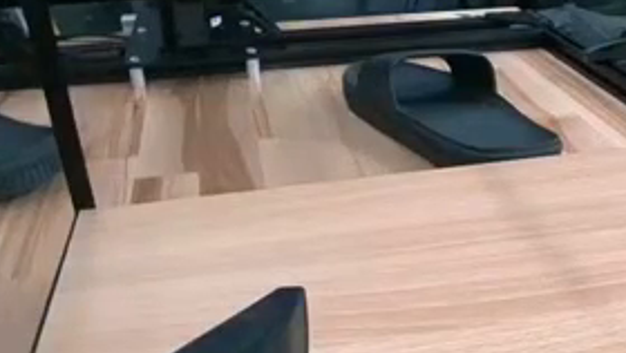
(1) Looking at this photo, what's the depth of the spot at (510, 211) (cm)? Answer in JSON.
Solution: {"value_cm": 36.8}
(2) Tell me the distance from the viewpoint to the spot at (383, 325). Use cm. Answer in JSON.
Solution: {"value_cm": 29.5}
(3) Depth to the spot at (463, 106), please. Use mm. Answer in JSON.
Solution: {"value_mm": 554}
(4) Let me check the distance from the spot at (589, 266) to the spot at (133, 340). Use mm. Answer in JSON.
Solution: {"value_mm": 200}
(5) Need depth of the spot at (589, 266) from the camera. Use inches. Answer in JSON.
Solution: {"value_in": 12.6}
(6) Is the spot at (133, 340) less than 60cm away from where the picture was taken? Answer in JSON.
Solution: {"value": true}
